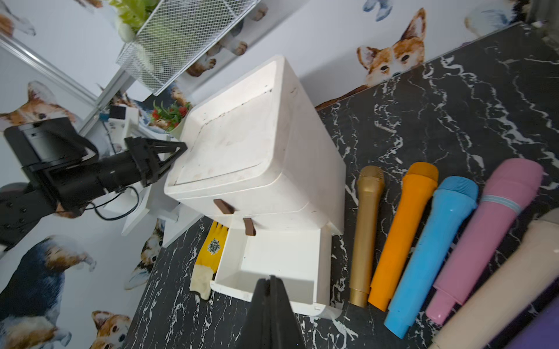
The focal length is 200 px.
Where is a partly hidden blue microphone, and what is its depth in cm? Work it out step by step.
Position in the image: (455, 197)
Endpoints: (386, 327), (466, 178)
Span in the image = √((466 − 386)² + (327 − 178)²) = 169 px
Real span ≈ 23.3 cm
Distance = focal length × real span ÷ span in the image = 200 × 23.3 ÷ 169 = 27.6 cm
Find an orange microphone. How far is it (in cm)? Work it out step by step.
Position in the image: (420, 179)
Endpoints: (371, 304), (427, 163)
Span in the image = √((427 − 371)² + (304 − 163)²) = 152 px
Real span ≈ 23.2 cm
Distance = focal length × real span ÷ span in the image = 200 × 23.2 ÷ 152 = 30.5 cm
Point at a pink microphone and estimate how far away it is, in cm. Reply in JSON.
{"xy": [461, 275], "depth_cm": 25.4}
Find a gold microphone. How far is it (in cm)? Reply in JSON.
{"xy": [371, 178], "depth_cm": 37.1}
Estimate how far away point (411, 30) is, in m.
0.450
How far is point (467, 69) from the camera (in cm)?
40.9
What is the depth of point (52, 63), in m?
0.677
